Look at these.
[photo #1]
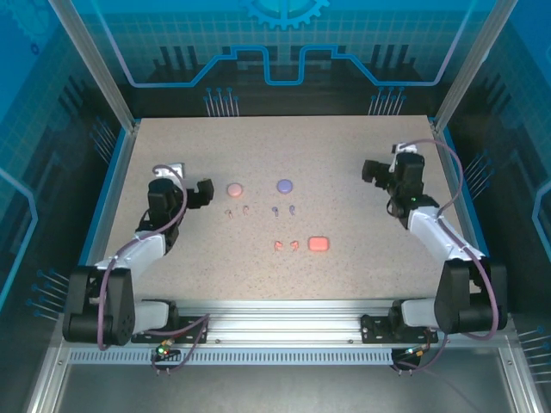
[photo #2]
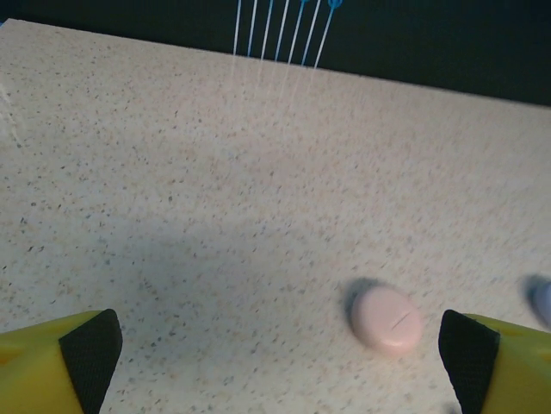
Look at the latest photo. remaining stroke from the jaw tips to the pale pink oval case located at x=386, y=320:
4.0 in.
